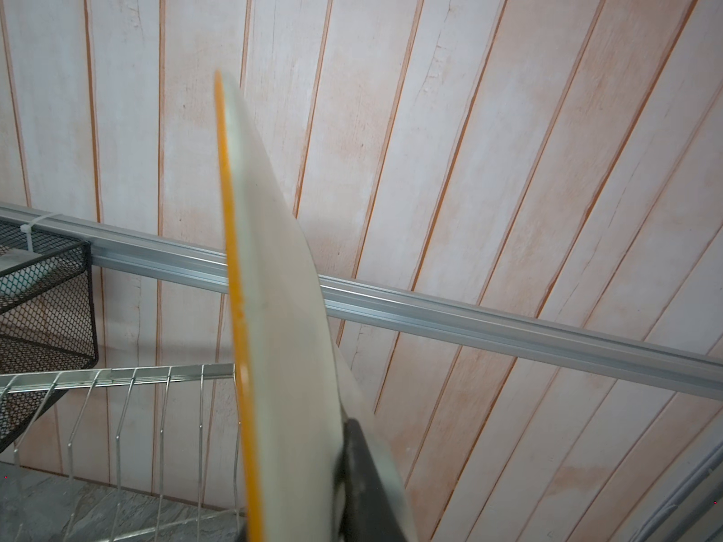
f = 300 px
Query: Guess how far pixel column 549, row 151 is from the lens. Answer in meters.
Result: 0.313 m.
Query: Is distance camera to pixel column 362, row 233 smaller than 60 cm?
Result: Yes.
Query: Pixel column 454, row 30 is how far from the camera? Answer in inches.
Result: 10.7 in.
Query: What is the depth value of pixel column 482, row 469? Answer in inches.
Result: 17.1 in.
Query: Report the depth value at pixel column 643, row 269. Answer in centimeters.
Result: 36.2 cm.
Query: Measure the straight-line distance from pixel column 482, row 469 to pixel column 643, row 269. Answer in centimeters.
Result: 29.2 cm.
